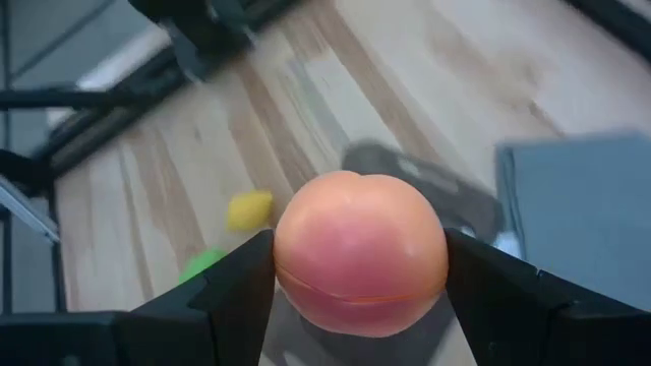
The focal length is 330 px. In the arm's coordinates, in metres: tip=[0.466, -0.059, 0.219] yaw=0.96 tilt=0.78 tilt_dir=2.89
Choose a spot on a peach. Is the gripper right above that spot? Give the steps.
Peach: pixel (358, 266)
Going straight down, the gripper lands at: (358, 240)
Offset right in the image ≈ 0.006 m
Offset up in the image ≈ -0.010 m
Image right, in the arm's axes = (cos(yaw), sin(yaw)) = (cos(0.96), sin(0.96)) = (0.574, 0.819)
Image up, in the arm's axes = (-sin(yaw), cos(yaw)) = (-0.819, 0.574)
Move = offset right * image right + offset up * image up = 0.006 * (0.574, 0.819) + (-0.010) * (-0.819, 0.574) = (0.012, -0.001) m
Goal = tip + move = (0.466, -0.059) + (0.012, -0.001) = (0.478, -0.060) m
Length of the move = sqrt(0.012^2 + (-0.001)^2) = 0.012 m
Lined up (within 0.02 m)? 0.012 < 0.02, so yes
